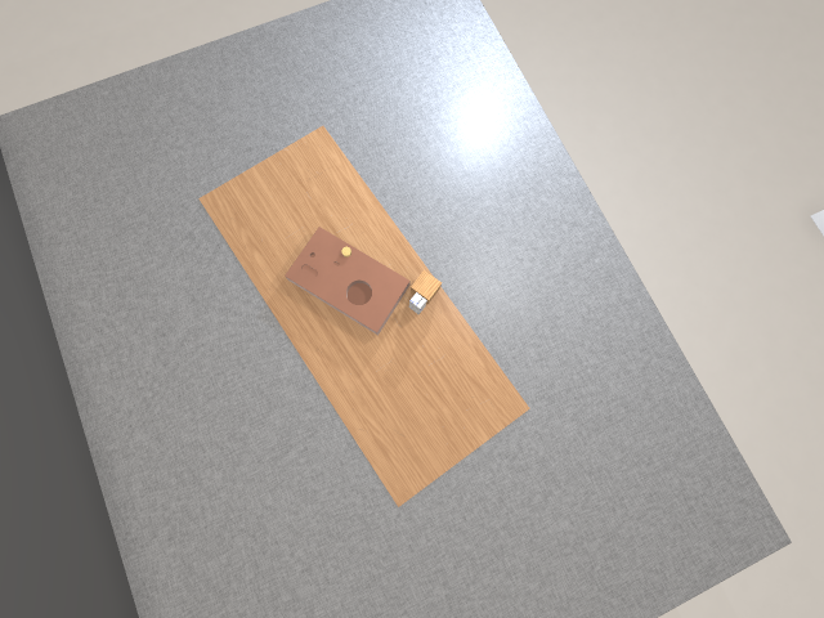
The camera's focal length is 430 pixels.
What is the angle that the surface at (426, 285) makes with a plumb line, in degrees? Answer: 90
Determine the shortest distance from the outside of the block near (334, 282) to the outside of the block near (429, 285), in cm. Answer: 0.8
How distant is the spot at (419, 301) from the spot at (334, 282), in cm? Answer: 15.6
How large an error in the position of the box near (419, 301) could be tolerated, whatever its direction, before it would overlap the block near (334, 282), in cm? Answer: 2.0
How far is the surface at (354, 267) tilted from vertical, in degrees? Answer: 90
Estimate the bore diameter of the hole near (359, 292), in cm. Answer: 4.6
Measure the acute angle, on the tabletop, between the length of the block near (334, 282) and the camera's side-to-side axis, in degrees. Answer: 31
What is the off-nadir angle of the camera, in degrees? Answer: 12
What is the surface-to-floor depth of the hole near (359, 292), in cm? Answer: 1.9
